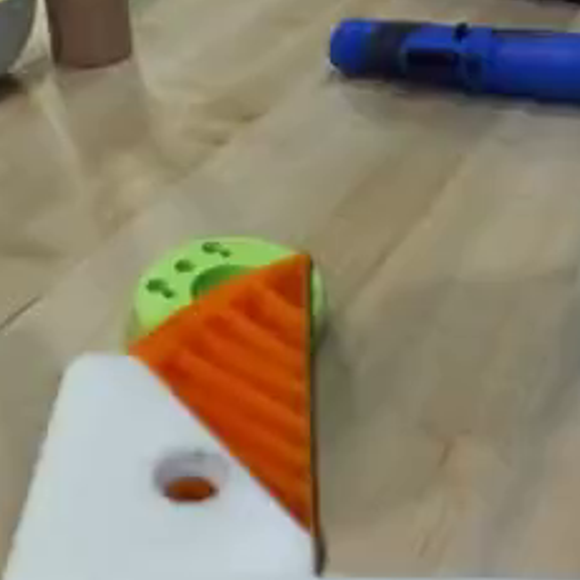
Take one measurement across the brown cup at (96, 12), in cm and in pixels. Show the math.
Real span ≈ 5.6 cm
Opposite edges: (47, 17), (128, 9)
Span in pixels = √((128 - 47)² + (17 - 9)²) = 81 px
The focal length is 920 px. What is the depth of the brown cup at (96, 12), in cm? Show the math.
Depth = focal length × real span / span in pixels = 920 × 5.6 / 81 = 63.6 cm
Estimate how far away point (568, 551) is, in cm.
33.8
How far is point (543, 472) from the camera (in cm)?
36.7
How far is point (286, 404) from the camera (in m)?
0.155
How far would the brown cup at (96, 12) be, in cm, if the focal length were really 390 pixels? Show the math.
Depth = focal length × real span / span in pixels = 390 × 5.6 / 81 = 27.0 cm
